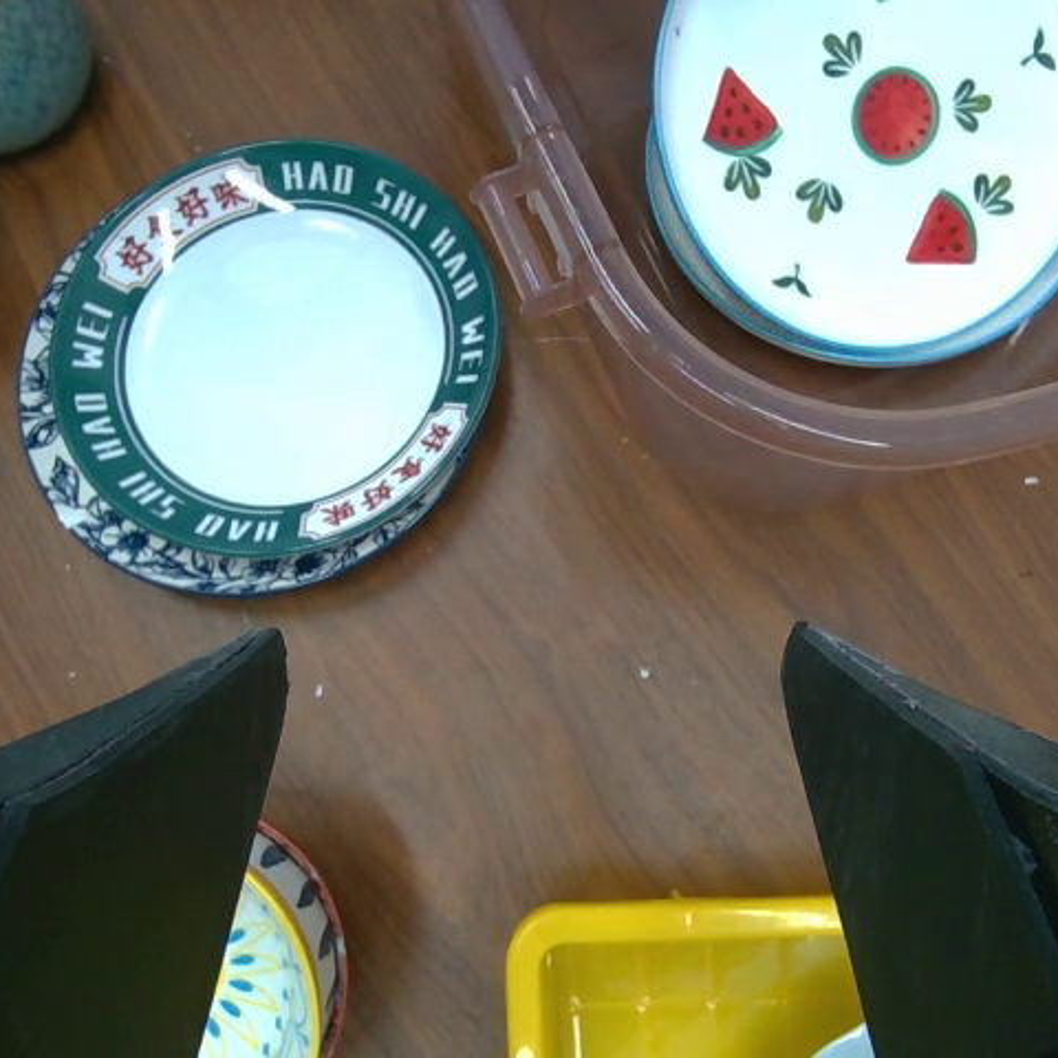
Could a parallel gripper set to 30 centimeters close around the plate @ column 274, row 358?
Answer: yep
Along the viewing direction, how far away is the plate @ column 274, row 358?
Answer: approx. 39.6 centimeters
